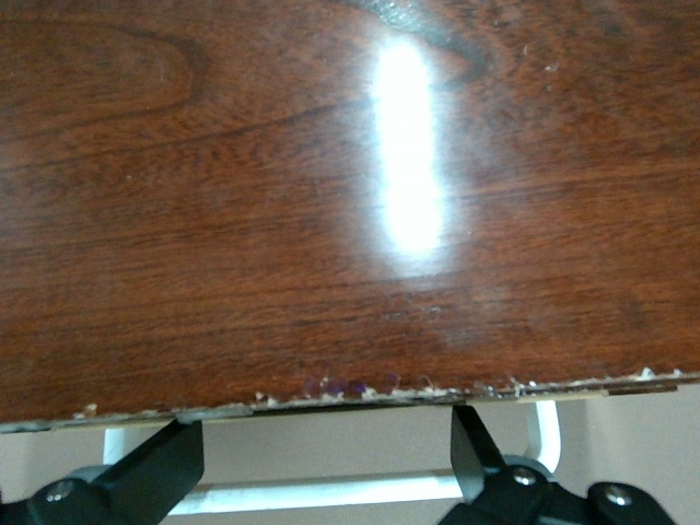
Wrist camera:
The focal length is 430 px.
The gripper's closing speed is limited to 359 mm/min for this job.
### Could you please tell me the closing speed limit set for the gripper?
The closing speed limit is 359 mm/min.

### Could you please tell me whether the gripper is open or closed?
The gripper is open.

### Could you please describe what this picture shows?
A glossy reddish-brown wood-grain surface with a bright light reflection and a chipped edge fills most of the view, with a white bar and two black gripper fingers below it.

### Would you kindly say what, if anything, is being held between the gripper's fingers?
Nothing is being held.

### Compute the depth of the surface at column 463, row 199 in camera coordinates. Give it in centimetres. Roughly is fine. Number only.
12

